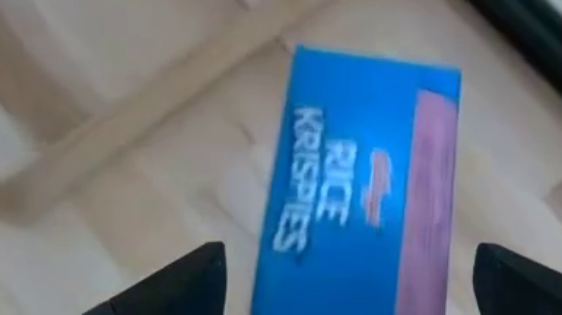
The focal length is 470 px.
Could you estimate how far the blue cereal box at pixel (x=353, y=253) is from the fingertips of the gripper? Round it. Don't use digits.
One centimetre.
